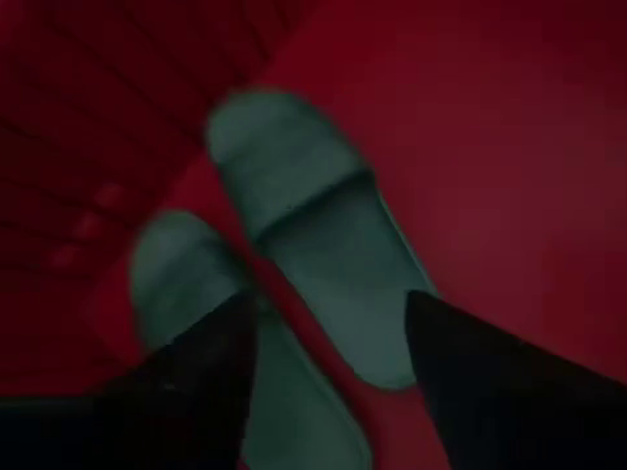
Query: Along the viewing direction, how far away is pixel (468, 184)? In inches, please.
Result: about 12.0 inches
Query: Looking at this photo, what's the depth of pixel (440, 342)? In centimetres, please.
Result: about 8.5 centimetres
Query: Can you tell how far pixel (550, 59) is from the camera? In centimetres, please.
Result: about 30.3 centimetres
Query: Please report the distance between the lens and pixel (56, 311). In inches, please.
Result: about 13.1 inches
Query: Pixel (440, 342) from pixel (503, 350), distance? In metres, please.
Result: about 0.015 metres
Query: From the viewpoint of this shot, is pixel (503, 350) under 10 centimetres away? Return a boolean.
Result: true
